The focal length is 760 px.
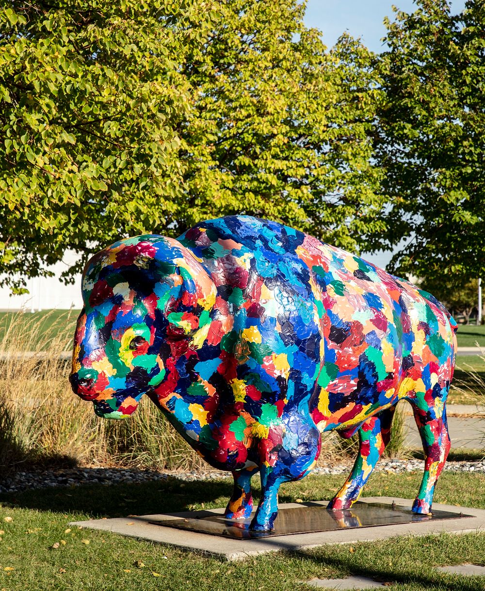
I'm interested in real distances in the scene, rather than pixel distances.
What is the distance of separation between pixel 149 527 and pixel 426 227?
1392cm

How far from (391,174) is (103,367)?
15.5 metres

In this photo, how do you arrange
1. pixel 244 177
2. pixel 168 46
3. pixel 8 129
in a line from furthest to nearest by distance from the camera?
pixel 244 177, pixel 168 46, pixel 8 129

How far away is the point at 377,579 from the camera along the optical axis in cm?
455

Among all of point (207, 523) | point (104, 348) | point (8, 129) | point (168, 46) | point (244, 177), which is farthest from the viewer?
point (244, 177)

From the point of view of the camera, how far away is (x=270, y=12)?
55.9 feet

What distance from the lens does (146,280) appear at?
448cm

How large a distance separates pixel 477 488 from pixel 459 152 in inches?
432

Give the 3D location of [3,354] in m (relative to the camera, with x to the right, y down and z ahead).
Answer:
(-2.88, 0.72, 9.16)

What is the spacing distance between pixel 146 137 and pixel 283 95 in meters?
7.47

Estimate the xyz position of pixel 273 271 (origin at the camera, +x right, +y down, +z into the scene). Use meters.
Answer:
(0.20, -0.16, 4.91)

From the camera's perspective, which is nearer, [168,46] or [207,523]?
[207,523]

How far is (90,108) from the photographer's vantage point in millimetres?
9234

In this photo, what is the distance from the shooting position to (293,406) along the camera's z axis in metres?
4.88

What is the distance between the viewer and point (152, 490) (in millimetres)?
7770

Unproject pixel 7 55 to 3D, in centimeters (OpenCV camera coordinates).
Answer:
(-252, -257, 813)

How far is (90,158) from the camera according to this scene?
9.02 meters

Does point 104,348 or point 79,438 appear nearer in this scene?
point 104,348

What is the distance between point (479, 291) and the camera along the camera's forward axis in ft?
213

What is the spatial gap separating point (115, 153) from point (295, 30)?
10.5 m

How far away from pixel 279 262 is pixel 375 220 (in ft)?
43.5

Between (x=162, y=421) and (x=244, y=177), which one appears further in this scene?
(x=244, y=177)

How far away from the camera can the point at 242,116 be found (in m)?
15.7
